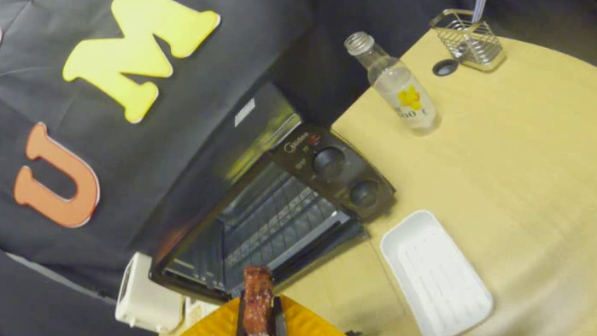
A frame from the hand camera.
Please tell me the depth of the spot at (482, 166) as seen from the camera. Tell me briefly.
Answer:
Close to 0.316 metres.
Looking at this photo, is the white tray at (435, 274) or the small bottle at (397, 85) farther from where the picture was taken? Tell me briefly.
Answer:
The small bottle is the more distant one.
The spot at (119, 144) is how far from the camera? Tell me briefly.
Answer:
The depth is 0.598 metres.
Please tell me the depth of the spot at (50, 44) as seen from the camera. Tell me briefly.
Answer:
It's about 0.410 metres away.
